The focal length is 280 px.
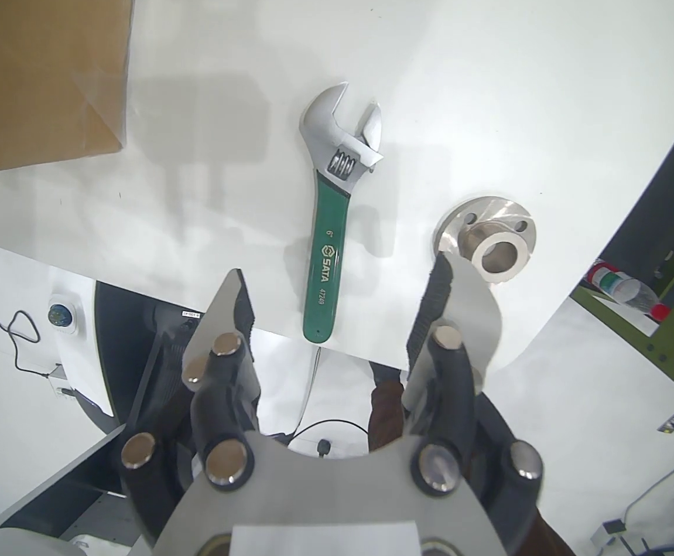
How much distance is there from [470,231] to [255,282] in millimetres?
136

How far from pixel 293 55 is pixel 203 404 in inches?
5.91

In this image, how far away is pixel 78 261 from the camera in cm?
18.6

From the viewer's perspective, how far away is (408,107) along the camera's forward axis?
0.445 feet

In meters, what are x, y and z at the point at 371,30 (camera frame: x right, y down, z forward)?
(0.015, -0.114, 0.122)

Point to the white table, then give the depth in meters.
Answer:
(502, 89), 0.129 meters

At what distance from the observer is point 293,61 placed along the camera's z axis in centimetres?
12.9

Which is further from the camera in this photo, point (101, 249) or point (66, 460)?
point (66, 460)

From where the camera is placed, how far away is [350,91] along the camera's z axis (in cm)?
13.4

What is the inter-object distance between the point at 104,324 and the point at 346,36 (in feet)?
2.23

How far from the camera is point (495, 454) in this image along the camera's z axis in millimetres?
67

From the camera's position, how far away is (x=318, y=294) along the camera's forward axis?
179 millimetres

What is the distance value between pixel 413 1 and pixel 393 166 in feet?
0.24

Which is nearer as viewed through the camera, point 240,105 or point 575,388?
point 240,105

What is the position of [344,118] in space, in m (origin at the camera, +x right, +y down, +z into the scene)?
(0.003, -0.081, 0.139)

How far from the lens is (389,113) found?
0.451 feet

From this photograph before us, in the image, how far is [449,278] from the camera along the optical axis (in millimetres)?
102

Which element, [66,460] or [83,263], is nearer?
[83,263]
